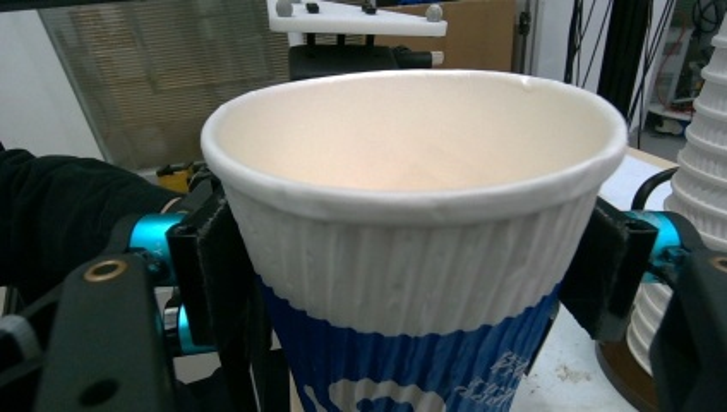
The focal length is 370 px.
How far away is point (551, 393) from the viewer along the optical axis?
0.241 metres

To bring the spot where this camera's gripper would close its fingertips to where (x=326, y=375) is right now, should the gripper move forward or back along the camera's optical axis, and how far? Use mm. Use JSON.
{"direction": "back", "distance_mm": 38}

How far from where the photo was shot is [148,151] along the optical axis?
93.92 inches

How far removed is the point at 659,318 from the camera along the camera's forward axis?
219 millimetres

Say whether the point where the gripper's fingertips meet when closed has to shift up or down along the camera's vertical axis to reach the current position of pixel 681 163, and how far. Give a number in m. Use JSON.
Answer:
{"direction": "up", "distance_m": 0.029}

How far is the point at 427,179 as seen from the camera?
0.107 metres

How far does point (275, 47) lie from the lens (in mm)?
2358

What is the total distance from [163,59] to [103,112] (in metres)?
0.495

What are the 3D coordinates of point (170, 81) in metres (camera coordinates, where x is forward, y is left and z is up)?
(2.245, 1.168, 0.750)

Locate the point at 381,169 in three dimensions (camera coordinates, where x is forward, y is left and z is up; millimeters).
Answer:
(106, -5, 10)

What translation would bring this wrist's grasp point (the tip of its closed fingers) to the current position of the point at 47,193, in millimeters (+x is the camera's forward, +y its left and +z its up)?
(204, 279, 17)

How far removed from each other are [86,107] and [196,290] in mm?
2734

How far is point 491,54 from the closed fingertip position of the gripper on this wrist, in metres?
1.945

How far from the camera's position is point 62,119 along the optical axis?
86.28 inches

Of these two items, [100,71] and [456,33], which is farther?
[100,71]

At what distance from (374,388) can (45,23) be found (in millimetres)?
2791

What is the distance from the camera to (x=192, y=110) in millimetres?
2359

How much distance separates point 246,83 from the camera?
7.871 feet

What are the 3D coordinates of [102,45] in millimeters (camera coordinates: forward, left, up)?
(2086, 1476, 902)

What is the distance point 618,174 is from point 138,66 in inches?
97.26

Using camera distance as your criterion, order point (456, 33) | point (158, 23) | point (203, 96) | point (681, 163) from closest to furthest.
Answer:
point (681, 163) → point (456, 33) → point (158, 23) → point (203, 96)

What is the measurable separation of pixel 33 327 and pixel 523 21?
2145mm

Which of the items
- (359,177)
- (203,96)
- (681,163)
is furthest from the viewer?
(203,96)

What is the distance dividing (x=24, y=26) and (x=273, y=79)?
1310 millimetres

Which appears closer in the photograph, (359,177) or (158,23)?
(359,177)

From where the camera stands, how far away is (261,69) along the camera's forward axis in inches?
94.34

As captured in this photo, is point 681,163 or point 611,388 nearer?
point 681,163
